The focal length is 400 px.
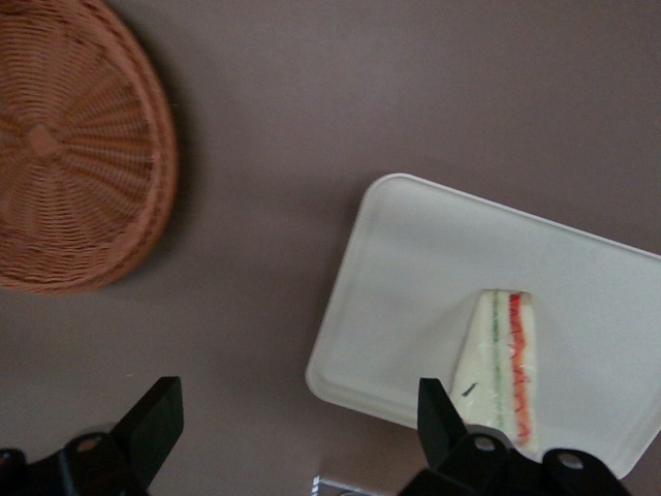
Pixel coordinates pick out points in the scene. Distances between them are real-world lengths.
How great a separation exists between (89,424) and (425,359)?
431 millimetres

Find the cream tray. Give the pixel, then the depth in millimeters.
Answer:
(413,280), 405 millimeters

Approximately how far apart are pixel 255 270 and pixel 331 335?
0.351ft

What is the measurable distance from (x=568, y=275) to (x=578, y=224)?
5.0 cm

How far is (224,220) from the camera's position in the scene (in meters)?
0.405

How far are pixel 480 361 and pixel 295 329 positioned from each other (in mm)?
194

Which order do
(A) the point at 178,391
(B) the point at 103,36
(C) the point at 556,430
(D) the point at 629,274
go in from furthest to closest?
(C) the point at 556,430 → (D) the point at 629,274 → (B) the point at 103,36 → (A) the point at 178,391

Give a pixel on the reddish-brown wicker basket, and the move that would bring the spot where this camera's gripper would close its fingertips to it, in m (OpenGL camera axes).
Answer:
(72, 145), offset (-0.239, 0.157, -0.220)

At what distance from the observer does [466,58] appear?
1.115 ft

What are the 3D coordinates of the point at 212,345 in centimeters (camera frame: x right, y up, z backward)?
(-13.8, -10.5, -45.5)

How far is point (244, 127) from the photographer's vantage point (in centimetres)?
37.5

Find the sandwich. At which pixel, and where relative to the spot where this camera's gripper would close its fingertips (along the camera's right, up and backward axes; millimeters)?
(501, 362), offset (171, -50, -214)

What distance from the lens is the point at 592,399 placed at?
42.6 centimetres

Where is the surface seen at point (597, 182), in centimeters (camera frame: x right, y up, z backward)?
(23.9, 6.4, -36.0)

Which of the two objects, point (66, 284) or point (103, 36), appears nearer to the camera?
point (103, 36)

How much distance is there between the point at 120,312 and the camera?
0.452 m

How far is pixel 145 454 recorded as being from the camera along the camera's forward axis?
11.8cm

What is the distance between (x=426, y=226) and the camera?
38.7 centimetres

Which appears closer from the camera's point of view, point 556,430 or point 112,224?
point 112,224

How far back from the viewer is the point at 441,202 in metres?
0.377
